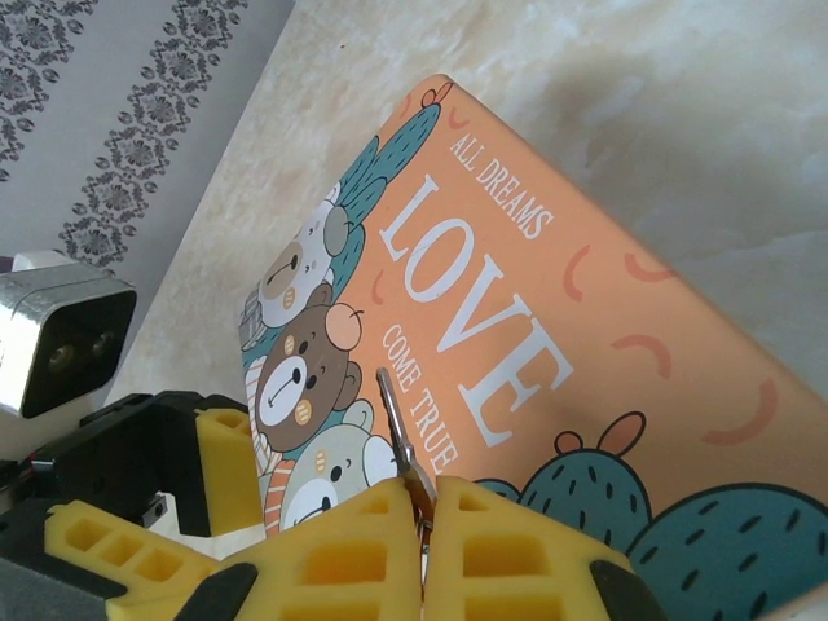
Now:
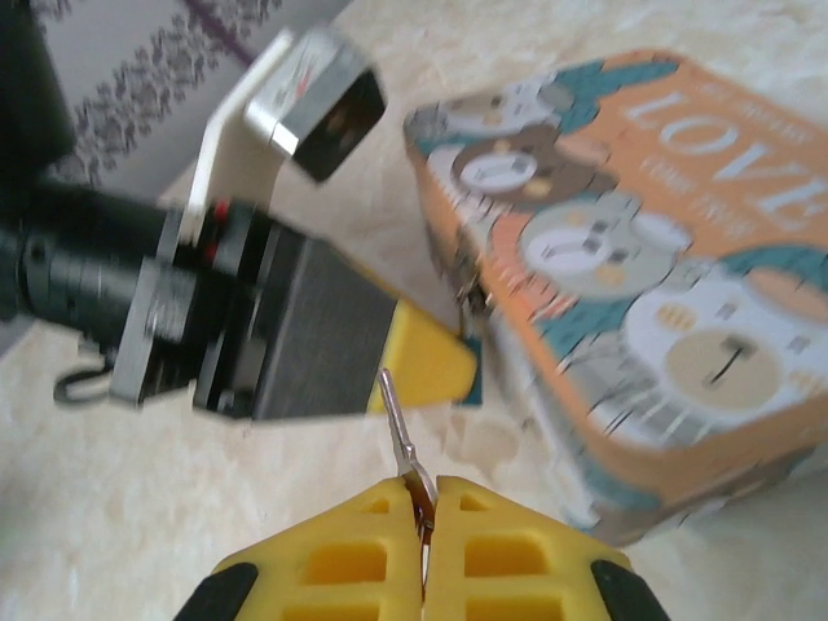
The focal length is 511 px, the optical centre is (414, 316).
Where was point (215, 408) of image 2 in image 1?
moved
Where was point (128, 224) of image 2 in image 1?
moved
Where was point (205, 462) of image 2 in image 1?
hidden
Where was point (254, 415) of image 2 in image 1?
out of view
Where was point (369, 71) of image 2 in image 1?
moved
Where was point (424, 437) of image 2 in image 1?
hidden
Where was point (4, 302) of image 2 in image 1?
out of view
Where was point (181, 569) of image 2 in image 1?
out of view
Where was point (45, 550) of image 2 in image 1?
out of view
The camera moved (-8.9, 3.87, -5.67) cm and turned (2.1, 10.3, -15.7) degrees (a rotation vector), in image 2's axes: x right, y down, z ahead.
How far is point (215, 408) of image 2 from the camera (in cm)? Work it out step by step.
Same point in image 1: it moved, so can't triangulate
Depth by eye ≈ 15.7 cm
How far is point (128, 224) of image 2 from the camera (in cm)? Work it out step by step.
Same point in image 1: it moved, so can't triangulate
Depth by eye ≈ 17.1 cm
